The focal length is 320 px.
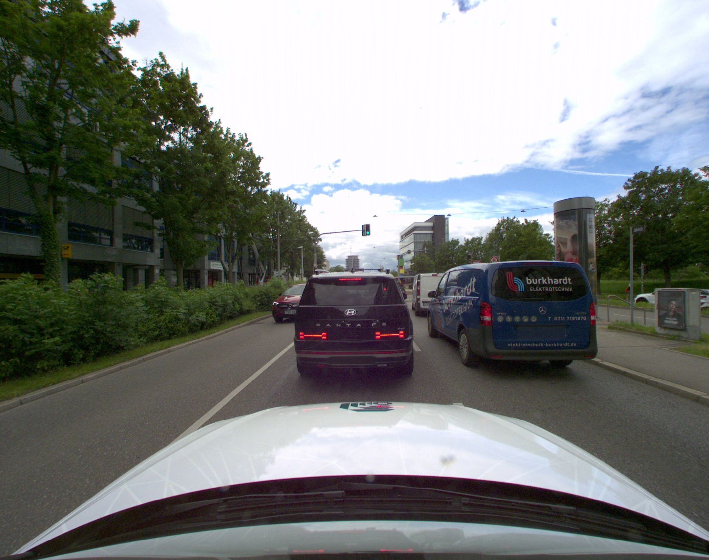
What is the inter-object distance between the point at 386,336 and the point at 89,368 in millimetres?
5742

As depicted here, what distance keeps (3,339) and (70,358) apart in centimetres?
131

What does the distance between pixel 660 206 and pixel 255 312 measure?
121 feet

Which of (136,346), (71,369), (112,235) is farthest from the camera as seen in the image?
(112,235)

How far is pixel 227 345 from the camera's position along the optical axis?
8.74 meters

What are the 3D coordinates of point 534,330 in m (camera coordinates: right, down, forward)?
(2.83, 0.77, 4.95)

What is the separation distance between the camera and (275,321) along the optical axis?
1414cm

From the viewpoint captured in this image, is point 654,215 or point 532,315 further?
point 654,215

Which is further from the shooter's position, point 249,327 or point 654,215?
point 654,215

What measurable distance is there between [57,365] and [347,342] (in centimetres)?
574

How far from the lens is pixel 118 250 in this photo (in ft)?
67.4

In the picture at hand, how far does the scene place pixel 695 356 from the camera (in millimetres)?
5626

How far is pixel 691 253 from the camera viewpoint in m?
28.6

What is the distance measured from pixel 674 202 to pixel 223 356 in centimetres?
4022

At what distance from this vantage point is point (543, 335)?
4.92 metres

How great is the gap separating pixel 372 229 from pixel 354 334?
77.3 ft

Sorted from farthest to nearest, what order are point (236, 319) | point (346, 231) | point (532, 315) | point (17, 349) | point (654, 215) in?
point (654, 215) → point (346, 231) → point (236, 319) → point (17, 349) → point (532, 315)

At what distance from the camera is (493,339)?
4.96m

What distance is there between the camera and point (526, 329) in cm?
497

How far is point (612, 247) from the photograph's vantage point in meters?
32.4

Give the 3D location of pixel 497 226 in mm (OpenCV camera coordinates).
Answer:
(28245, -10455, 62623)

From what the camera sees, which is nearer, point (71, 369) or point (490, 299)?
point (490, 299)

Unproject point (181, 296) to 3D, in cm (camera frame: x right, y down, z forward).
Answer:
(-566, 53, 1067)
